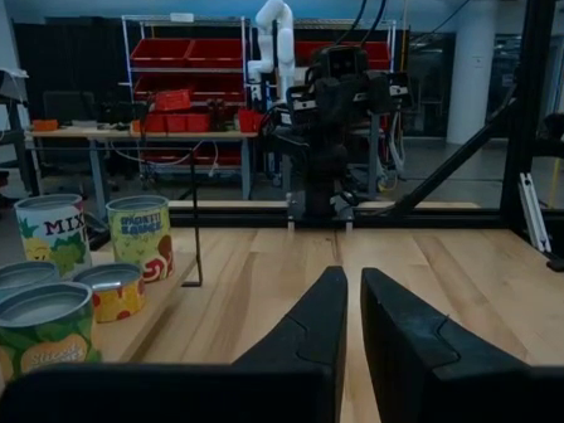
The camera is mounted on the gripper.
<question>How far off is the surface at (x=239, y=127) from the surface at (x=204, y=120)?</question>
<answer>Straight line: 0.26 m.</answer>
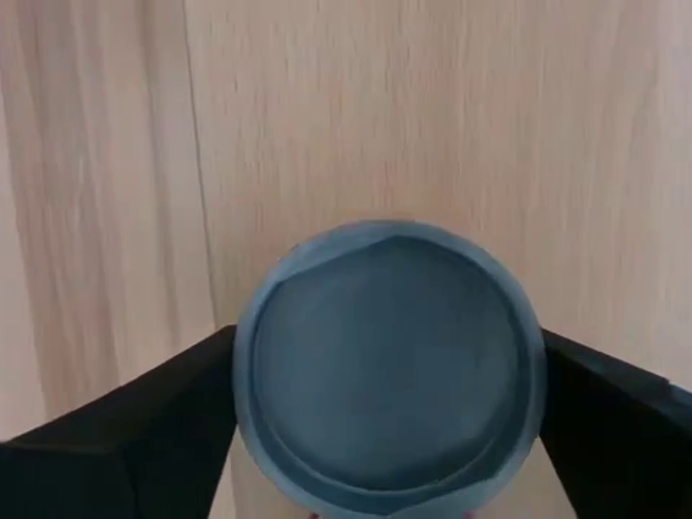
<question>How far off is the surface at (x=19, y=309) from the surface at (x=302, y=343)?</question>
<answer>Straight line: 0.13 m.</answer>
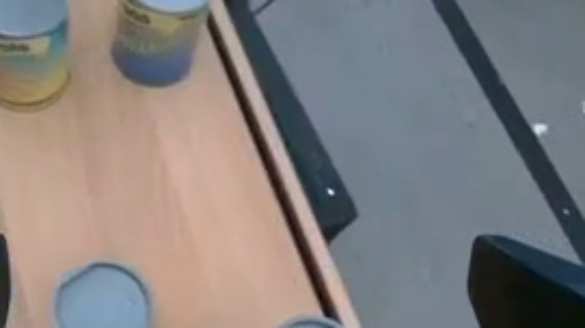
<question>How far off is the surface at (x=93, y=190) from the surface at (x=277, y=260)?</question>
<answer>Straight line: 0.14 m.</answer>
